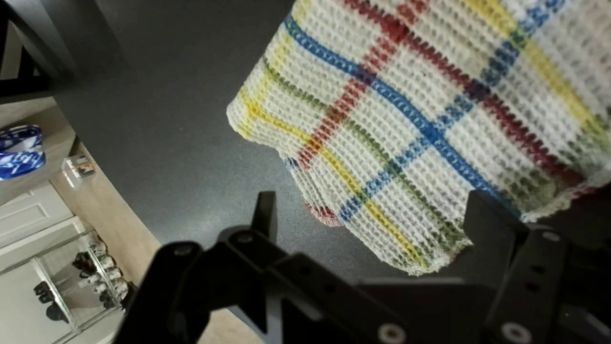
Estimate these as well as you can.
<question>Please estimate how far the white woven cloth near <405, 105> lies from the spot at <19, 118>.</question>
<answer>212.5cm</answer>
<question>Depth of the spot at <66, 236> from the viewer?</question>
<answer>361.1cm</answer>
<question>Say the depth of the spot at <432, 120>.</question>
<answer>16.3cm</answer>
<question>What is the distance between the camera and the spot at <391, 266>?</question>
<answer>22.2cm</answer>
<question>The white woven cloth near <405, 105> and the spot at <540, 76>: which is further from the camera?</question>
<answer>the white woven cloth near <405, 105></answer>
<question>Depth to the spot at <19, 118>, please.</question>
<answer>170.5cm</answer>
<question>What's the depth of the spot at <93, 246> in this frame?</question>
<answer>350.0cm</answer>
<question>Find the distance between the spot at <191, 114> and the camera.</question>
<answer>30.4cm</answer>
